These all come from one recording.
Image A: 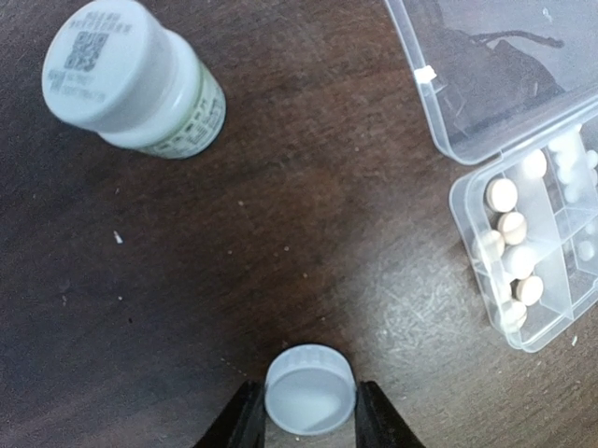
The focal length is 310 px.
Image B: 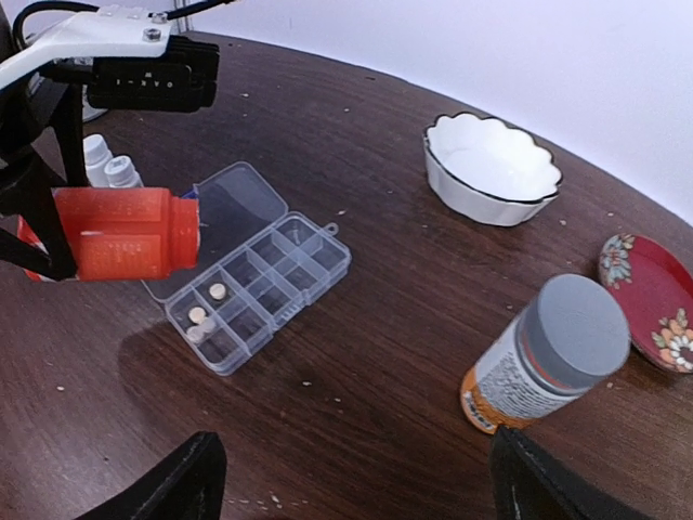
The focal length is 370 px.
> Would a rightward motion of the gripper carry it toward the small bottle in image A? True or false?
false
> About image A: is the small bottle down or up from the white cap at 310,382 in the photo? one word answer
up
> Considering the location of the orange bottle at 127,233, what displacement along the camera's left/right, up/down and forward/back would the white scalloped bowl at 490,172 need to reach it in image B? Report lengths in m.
0.258 left, then 0.076 down, then 0.194 back
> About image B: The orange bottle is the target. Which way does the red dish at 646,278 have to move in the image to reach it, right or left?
left
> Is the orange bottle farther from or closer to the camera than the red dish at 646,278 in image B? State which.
closer
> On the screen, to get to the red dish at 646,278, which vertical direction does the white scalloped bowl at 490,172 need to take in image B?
down
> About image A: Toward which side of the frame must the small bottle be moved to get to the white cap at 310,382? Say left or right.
right
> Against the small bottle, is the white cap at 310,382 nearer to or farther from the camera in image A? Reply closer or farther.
farther
